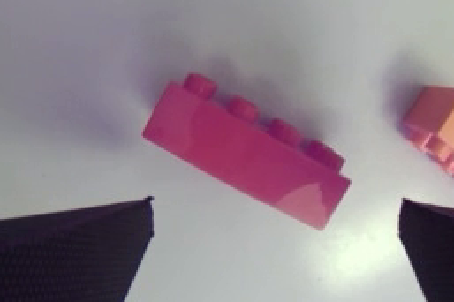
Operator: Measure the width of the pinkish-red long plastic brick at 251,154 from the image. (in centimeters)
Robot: 2.0 centimeters
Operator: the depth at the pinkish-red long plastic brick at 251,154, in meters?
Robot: 0.117 meters
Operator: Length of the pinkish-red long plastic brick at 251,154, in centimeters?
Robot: 6.2 centimeters
